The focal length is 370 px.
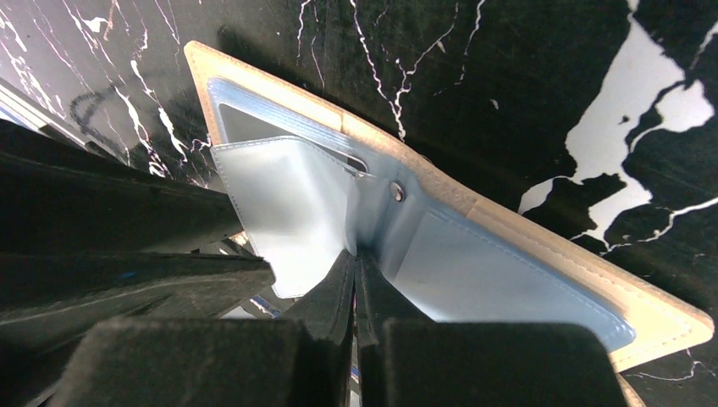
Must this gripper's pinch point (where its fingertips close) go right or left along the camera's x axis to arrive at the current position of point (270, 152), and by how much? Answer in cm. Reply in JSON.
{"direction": "left", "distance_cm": 2.8}

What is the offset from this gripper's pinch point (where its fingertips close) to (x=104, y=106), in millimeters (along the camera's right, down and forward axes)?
(-150, -79, 67)

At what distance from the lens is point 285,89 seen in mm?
106

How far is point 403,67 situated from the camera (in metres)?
0.085

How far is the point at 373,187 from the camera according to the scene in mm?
109

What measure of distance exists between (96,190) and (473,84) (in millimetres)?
109

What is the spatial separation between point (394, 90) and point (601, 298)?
7.3cm

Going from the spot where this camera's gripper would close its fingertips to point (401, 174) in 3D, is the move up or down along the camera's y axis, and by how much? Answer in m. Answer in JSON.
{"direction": "up", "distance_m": 0.028}

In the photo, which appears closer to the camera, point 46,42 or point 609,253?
point 609,253

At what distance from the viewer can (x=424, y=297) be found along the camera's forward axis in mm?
128

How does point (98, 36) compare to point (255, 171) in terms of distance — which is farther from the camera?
point (98, 36)

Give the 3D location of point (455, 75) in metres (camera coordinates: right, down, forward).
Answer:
(0.021, -0.028, 0.079)

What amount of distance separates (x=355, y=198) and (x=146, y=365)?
0.290 feet

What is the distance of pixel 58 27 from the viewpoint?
179 mm

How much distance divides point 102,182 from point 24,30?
180 millimetres

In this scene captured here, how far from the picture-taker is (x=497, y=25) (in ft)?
0.222

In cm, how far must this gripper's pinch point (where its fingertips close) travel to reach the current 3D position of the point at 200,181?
11.2

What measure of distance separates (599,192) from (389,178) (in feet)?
0.164

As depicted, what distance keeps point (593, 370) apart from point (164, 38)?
0.156 meters

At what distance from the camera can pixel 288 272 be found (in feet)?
0.534

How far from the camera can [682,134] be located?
6.3cm

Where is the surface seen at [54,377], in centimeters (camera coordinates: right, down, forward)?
(-7.8, 4.3, 9.3)

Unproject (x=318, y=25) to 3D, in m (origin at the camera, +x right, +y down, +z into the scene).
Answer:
(-0.010, -0.045, 0.091)

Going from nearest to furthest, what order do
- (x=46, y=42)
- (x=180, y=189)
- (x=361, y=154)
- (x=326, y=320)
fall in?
(x=326, y=320)
(x=361, y=154)
(x=180, y=189)
(x=46, y=42)

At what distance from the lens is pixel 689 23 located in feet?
0.175

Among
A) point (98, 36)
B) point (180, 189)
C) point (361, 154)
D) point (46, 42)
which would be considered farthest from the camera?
point (46, 42)

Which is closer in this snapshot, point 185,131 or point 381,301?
point 381,301
